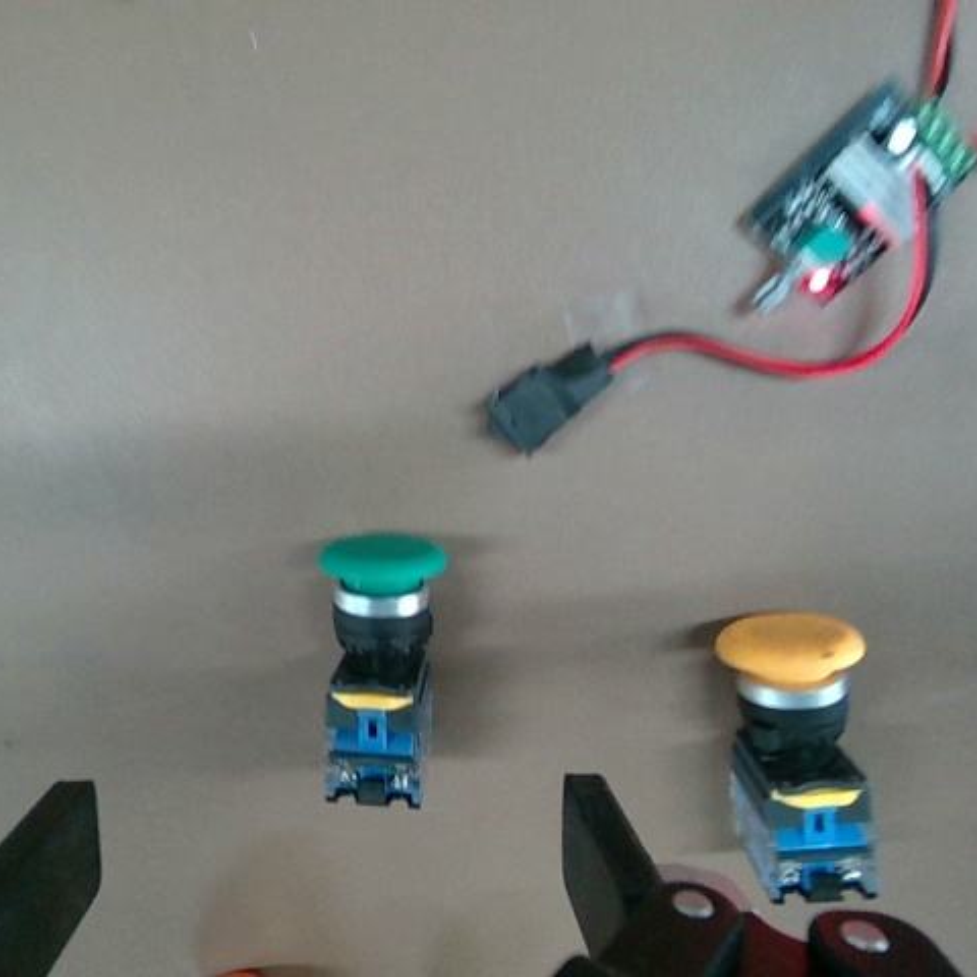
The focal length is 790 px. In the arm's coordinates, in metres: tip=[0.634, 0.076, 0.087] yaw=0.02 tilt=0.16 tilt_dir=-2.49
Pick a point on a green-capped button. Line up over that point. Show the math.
Green-capped button: at (375, 564)
Spot straight below the gripper: (381, 663)
Gap right in the image ≈ 0.000 m
Gap up in the image ≈ 0.030 m
Image right, in the arm's axes = (cos(yaw), sin(yaw)) = (cos(0.02), sin(0.02)) = (1.000, 0.020)
Image up, in the arm's axes = (-sin(yaw), cos(yaw)) = (-0.020, 1.000)
Move = gap right · image right + gap up · image up = 0.000 · (1.000, 0.020) + 0.030 · (-0.020, 1.000) = (-0.001, 0.030) m
Target = tip + move = (0.634, 0.076) + (-0.001, 0.030) = (0.633, 0.106) m
Distance to move = √((-0.001)² + 0.030²) = 0.030 m
Already lined up (within 0.02 m)? 0.030 ≥ 0.02, so no
